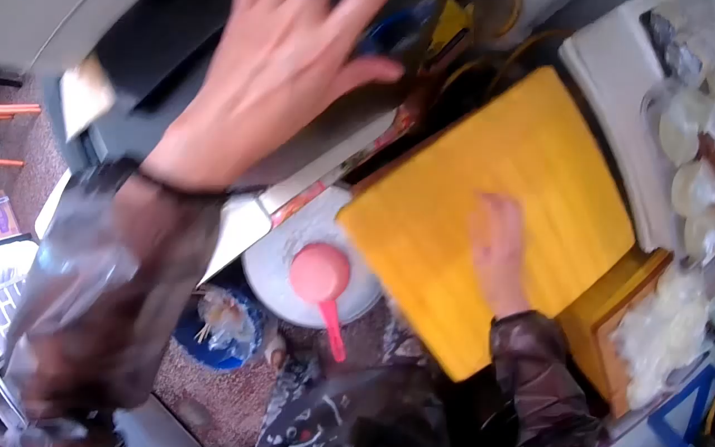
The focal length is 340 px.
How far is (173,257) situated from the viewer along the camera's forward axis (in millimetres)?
193

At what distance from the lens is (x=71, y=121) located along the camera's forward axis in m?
0.208

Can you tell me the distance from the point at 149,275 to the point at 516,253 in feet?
1.258

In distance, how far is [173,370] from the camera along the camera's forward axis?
130.8 centimetres

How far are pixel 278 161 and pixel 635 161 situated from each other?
2.226 feet

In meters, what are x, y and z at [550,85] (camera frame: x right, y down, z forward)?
(0.316, -0.226, 0.463)

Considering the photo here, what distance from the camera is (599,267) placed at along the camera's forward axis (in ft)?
1.633

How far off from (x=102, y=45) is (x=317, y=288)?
73.0 cm

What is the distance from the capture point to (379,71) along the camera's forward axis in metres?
0.210

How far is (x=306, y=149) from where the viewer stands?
0.641 metres

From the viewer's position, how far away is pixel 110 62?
0.639ft

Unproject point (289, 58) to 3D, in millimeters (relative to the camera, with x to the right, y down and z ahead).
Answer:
(-34, -85, 159)

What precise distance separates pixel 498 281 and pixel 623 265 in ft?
1.453

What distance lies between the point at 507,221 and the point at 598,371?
0.536 metres

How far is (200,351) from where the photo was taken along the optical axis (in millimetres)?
986

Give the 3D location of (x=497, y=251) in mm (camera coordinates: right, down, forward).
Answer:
(166, 33, 384)

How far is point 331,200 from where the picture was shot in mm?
864
